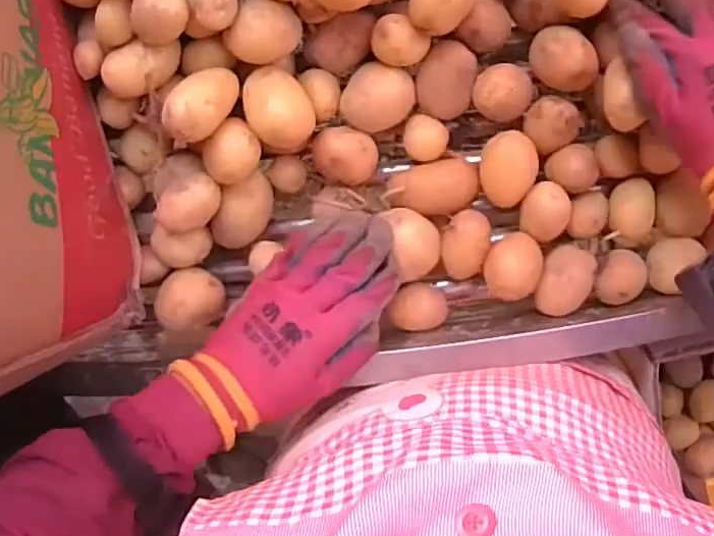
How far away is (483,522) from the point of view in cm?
23.0

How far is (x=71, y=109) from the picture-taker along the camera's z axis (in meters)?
0.370

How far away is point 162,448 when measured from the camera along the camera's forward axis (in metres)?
0.345

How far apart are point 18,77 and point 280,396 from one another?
0.825ft

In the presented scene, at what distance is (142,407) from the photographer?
35.8 cm

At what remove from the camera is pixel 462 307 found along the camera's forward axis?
0.493 meters

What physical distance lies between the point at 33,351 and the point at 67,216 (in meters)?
0.083

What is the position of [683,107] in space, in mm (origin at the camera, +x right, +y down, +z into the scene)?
(201, -95, 338)

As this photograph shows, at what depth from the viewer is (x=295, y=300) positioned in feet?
1.356

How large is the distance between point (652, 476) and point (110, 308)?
36.9 cm

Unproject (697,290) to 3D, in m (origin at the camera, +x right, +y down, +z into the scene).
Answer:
(0.217, 0.022, 0.362)

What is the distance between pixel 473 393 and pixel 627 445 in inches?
4.12

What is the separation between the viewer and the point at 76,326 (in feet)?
1.215

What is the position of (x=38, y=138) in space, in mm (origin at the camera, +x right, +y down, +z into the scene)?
(-183, -65, 318)

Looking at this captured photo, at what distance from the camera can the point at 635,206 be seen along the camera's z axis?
1.407ft

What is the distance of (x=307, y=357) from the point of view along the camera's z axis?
39.9 centimetres
